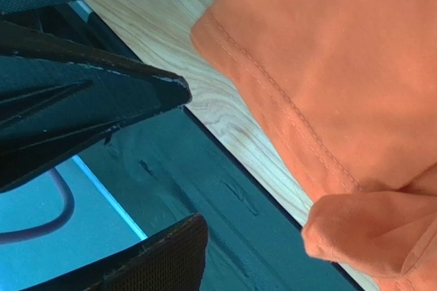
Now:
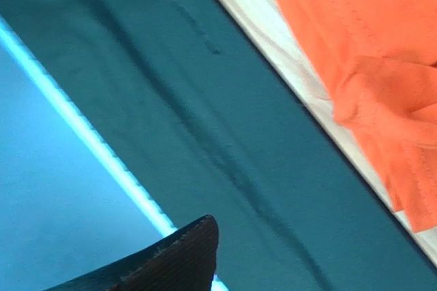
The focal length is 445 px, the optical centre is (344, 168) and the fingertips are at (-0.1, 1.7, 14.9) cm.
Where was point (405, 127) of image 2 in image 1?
[369, 248]
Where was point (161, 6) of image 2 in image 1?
[212, 182]
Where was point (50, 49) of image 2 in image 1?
[144, 216]
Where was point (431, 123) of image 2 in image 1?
[394, 242]
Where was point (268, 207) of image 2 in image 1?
out of view
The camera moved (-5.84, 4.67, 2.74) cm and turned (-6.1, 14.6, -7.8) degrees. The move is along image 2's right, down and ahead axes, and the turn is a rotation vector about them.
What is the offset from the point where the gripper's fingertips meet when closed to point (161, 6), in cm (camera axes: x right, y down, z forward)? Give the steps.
Match in image 1: (212, 182)
Lens distortion: small
With the camera's turn undone = (212, 182) rotated by (6.1, -14.6, 7.8) degrees = (77, 105)
Parallax in y = 105 - 6 = 99 px
Pixels from centre = 105 - 168 = -63 px
Depth = (focal length * move down - pixels from centre * move ahead) / parallax = (445 * 4.67 - (-63) * 2.74) / 99 = (2078.15 - (-172.62)) / 99 = 2250.77 / 99 = 22.7 cm
Right of the camera ~ -9.4 cm
Down from the camera ~ -8.4 cm
Offset = (right, down, depth) - fingertips = (-9.4, -8.4, 22.7) - (-0.1, 1.7, 14.9) = (-9.3, -10.1, 7.8) cm
If I closed now, would that point be between the fingertips? no
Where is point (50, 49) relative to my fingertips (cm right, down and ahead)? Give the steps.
Match in image 1: (144, 216)
Lens distortion: small
With the camera's turn undone = (144, 216) rotated by (6.1, -14.6, 7.8) degrees = (-15, 132)
Parallax in y = 132 - 49 = 83 px
Pixels from centre = 132 - 168 = -36 px
Depth = (focal length * move down - pixels from centre * move ahead) / parallax = (445 * 4.67 - (-36) * 2.74) / 83 = (2078.15 - (-98.64)) / 83 = 2176.79 / 83 = 26.2 cm
Right of the camera ~ -17.5 cm
Down from the camera ~ -7.2 cm
Offset = (right, down, depth) - fingertips = (-17.5, -7.2, 26.2) - (-0.1, 1.7, 14.9) = (-17.4, -8.9, 11.3) cm
If I closed now, would that point be between the fingertips? no
